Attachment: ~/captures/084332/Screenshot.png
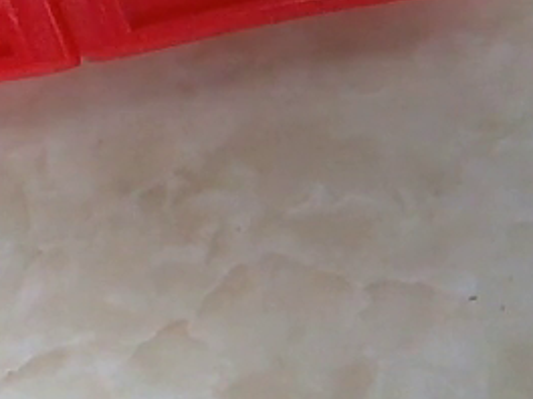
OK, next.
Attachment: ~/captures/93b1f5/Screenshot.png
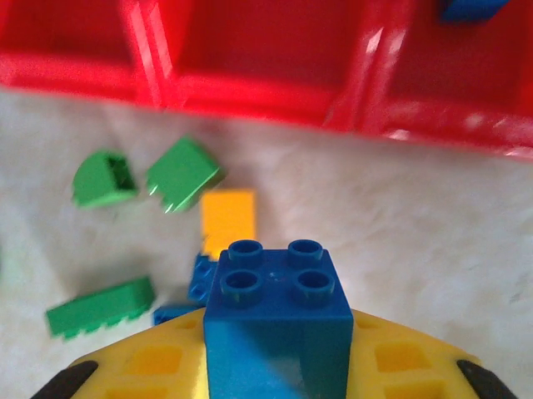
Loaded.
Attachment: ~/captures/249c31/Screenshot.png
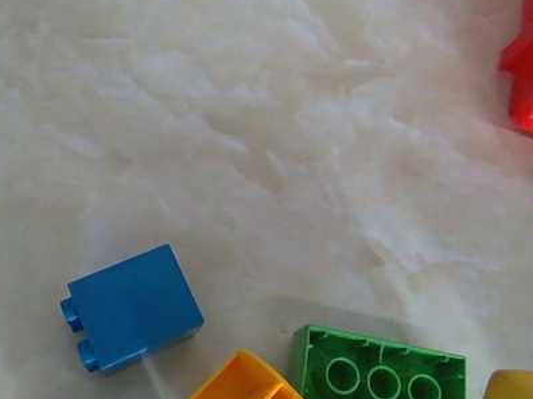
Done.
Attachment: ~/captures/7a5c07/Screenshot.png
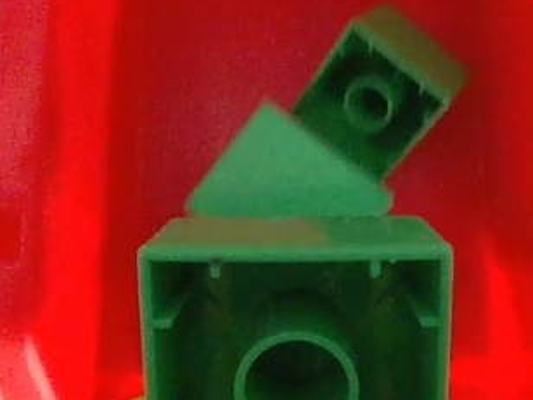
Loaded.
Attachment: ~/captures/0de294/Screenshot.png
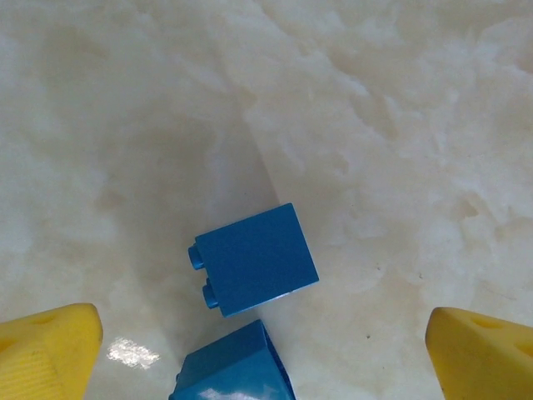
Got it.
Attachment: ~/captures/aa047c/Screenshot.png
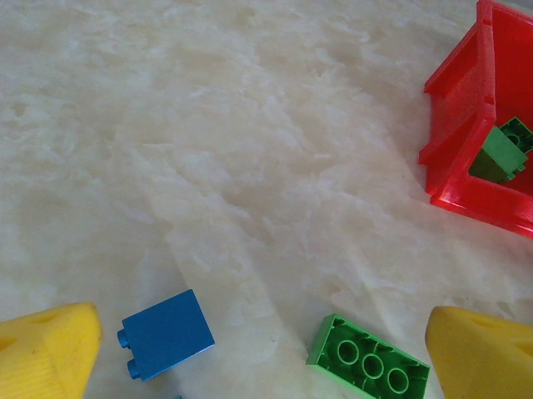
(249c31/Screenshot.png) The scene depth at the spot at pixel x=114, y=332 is 17.4 cm.
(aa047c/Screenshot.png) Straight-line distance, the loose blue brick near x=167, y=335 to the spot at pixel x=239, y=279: 6.3 cm.
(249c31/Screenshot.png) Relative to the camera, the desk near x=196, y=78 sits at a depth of 25.9 cm.
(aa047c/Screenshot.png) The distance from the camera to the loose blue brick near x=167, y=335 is 16.6 cm.
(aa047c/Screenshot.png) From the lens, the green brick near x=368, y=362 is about 19.1 cm away.
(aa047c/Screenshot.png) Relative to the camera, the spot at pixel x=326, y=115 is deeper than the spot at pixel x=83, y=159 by 5.7 cm.
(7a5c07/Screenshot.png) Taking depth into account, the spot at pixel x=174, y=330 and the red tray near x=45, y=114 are 5.8 cm apart.
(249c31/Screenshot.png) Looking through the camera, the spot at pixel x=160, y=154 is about 23.9 cm away.
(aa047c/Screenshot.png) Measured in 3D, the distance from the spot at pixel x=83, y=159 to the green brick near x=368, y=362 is 23.3 cm.
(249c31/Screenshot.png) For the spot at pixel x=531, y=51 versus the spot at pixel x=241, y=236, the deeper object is the spot at pixel x=531, y=51.
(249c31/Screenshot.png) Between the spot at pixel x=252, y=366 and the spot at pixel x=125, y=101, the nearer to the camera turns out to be the spot at pixel x=252, y=366.
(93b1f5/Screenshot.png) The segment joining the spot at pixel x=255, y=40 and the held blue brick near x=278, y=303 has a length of 21.5 cm.
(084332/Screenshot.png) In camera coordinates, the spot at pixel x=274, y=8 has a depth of 20.3 cm.
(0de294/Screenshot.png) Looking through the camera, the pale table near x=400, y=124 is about 15.9 cm away.
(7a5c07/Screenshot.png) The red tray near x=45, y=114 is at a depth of 11.7 cm.
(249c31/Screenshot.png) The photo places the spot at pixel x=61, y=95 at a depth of 23.9 cm.
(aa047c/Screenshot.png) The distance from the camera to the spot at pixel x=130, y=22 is 30.3 cm.
